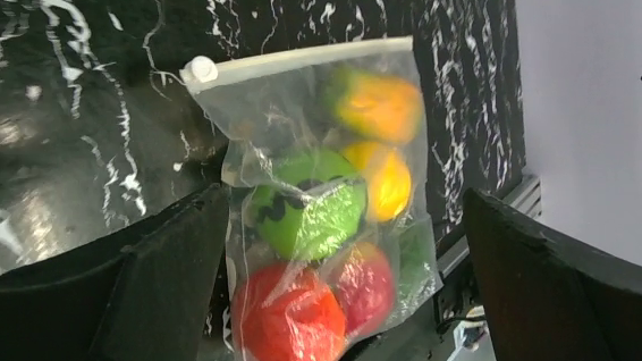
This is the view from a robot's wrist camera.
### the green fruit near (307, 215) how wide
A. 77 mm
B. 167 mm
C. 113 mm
A

